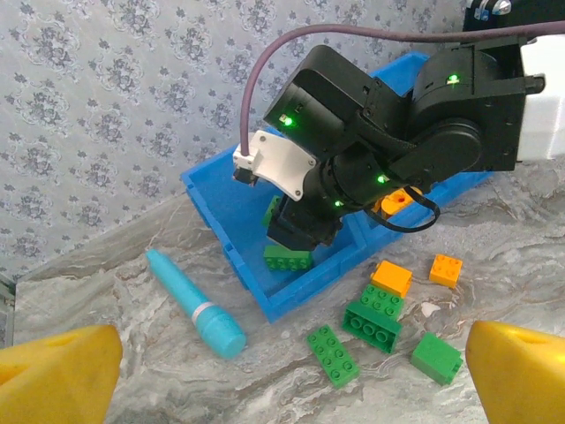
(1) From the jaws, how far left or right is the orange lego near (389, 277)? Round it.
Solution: right 12 centimeters
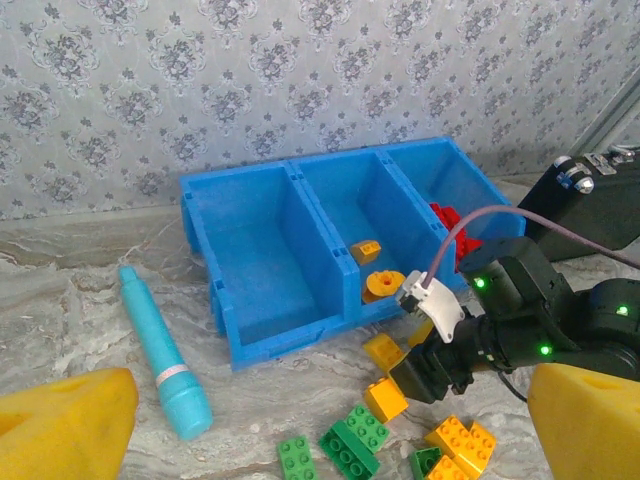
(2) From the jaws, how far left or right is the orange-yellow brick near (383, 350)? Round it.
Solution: right 7 centimeters
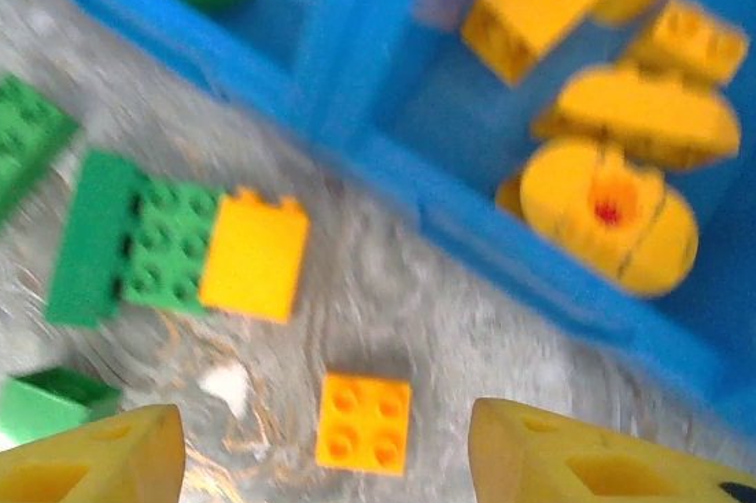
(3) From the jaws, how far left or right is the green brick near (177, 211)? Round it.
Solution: left 6 centimeters
